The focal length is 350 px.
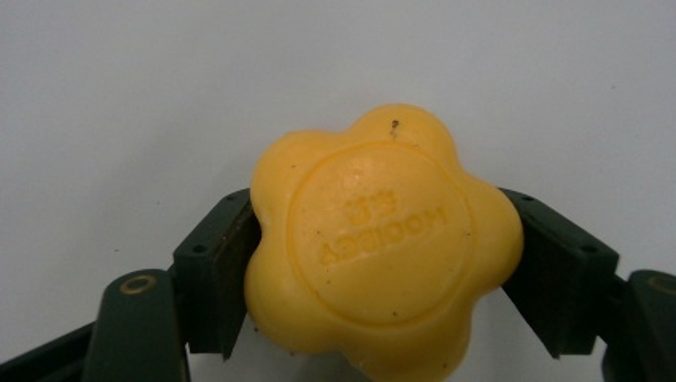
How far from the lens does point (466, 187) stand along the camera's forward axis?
0.07 metres

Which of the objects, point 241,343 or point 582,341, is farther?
point 241,343

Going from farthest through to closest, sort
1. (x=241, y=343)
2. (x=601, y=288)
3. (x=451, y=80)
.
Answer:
(x=451, y=80) > (x=241, y=343) > (x=601, y=288)

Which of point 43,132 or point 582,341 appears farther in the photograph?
point 43,132

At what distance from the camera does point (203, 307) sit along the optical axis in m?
0.07

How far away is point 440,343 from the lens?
0.07m

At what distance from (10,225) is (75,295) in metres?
0.03

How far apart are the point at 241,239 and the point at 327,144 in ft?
0.10

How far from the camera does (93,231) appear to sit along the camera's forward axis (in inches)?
4.25

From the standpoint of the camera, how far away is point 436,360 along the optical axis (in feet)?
0.22

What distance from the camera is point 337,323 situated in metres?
0.07

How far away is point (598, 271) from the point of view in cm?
6.5

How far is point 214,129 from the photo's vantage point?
4.57 inches

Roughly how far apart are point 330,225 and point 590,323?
55 mm

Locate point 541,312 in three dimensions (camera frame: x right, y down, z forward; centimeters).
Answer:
(4.4, 2.7, 7.5)

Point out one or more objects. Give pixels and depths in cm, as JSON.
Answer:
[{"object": "yellow flower-shaped soap", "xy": [383, 245], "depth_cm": 6.6}]

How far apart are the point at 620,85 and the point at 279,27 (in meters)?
0.12

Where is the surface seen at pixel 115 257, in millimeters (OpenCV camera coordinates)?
(-69, 20, 106)
